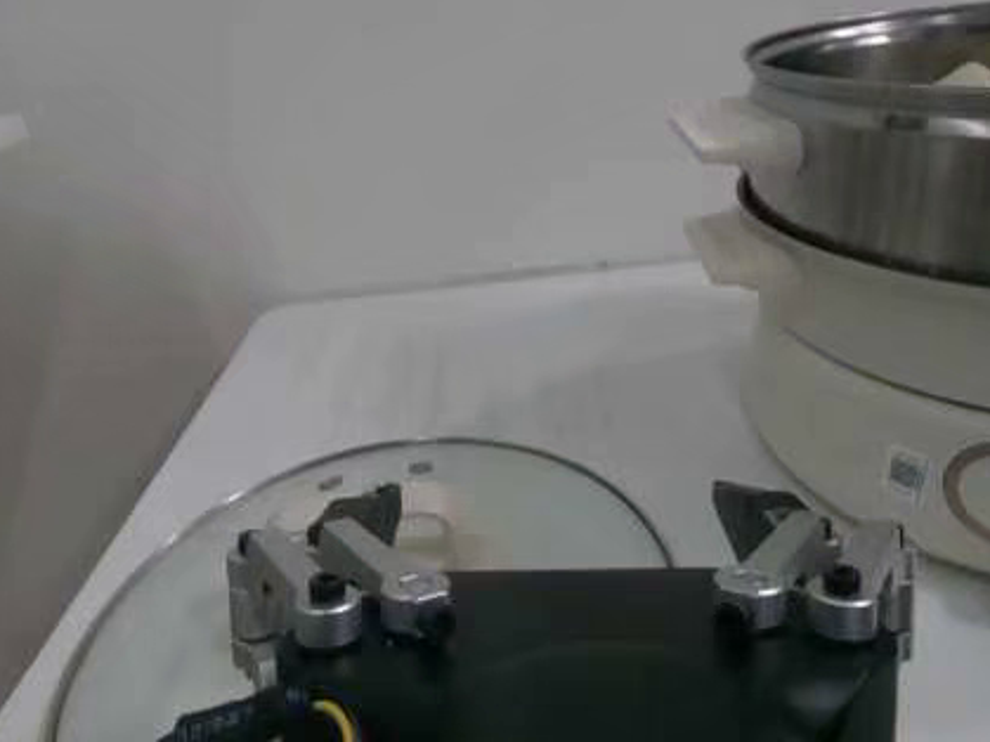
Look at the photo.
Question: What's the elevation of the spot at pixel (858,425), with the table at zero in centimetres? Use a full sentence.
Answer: Relative to the table, the height of the spot at pixel (858,425) is 7.0 cm.

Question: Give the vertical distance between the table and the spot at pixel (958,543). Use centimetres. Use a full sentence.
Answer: Relative to the table, the height of the spot at pixel (958,543) is 2.9 cm.

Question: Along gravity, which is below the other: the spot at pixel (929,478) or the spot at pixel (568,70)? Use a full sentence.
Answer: The one that's lower is the spot at pixel (929,478).

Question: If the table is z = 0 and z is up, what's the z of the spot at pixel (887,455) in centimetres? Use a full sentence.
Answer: Measured up from the table, the spot at pixel (887,455) is at 6.2 cm.

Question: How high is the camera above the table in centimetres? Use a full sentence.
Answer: The camera is 27.7 cm above the table.

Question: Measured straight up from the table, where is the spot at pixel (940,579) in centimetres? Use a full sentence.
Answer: Measured up from the table, the spot at pixel (940,579) is at 0.0 cm.

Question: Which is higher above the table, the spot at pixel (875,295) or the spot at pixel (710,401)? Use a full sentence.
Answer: Of the spot at pixel (875,295) and the spot at pixel (710,401), the spot at pixel (875,295) is higher.

